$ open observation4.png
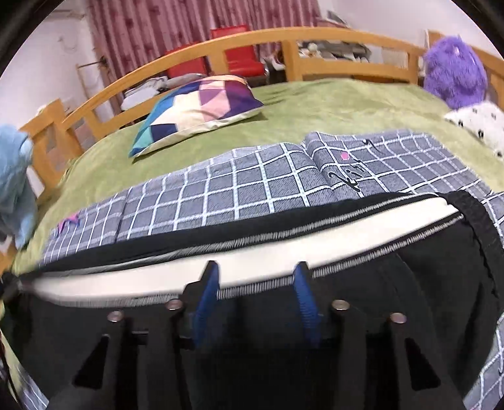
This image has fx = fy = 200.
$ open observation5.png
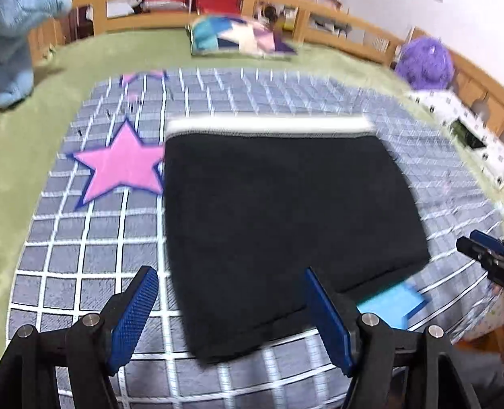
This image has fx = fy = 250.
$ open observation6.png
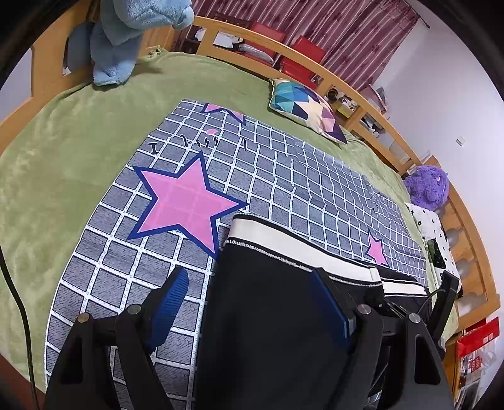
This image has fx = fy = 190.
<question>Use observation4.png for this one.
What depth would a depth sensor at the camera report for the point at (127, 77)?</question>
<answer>roughly 57.9 centimeters</answer>
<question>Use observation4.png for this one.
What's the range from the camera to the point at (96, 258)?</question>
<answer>roughly 22.0 centimeters</answer>
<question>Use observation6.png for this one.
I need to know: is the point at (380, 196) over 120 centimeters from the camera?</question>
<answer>no</answer>
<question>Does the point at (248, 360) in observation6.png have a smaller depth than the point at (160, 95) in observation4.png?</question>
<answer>yes</answer>
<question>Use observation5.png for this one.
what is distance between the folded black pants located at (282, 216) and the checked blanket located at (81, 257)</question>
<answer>roughly 21.0 centimeters</answer>
